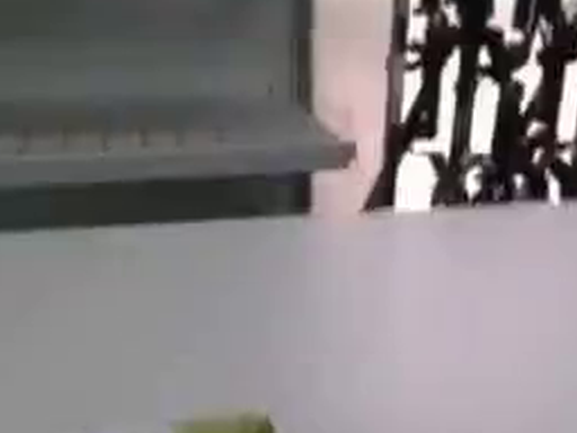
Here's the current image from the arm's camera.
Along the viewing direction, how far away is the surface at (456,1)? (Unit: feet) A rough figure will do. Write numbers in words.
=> Four feet.
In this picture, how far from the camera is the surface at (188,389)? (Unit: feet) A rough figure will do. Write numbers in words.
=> One foot.
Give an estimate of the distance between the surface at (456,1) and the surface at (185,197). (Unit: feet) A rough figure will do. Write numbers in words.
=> Two feet.
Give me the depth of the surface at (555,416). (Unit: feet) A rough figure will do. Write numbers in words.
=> One foot.
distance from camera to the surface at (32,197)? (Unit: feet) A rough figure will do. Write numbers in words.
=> Four feet.
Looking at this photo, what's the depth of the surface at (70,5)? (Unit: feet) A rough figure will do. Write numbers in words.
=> Four feet.
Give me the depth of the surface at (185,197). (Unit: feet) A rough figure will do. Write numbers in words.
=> Five feet.
